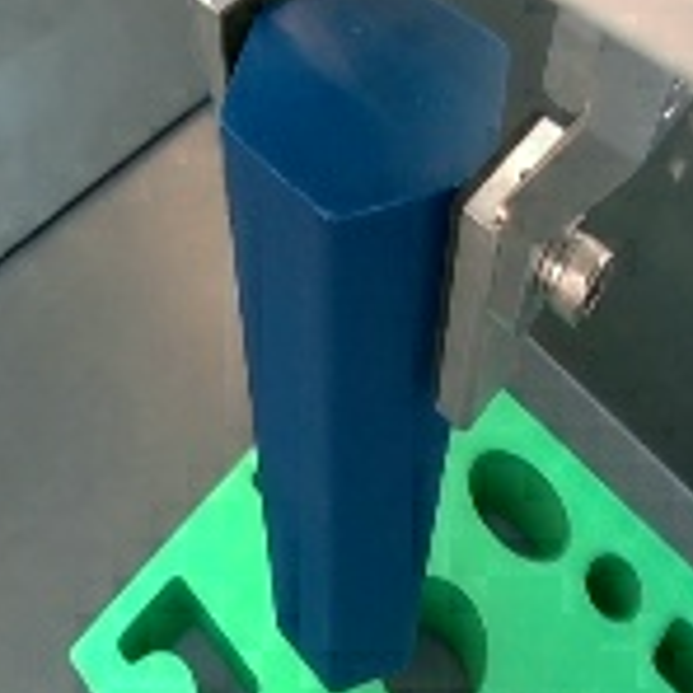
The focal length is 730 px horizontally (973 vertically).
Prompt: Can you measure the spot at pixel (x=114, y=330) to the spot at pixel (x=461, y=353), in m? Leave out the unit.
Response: 0.382

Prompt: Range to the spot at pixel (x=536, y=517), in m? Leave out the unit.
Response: 0.384

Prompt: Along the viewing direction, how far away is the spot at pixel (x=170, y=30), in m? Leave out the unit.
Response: 0.558

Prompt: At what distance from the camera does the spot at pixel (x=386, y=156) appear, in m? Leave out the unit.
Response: 0.121

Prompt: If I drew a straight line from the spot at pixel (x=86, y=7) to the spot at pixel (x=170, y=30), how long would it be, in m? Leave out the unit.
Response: 0.062

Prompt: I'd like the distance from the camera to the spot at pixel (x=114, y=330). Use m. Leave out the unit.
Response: 0.470

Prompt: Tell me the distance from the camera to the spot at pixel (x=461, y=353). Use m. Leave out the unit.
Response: 0.128

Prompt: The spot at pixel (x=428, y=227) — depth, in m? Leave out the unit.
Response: 0.121

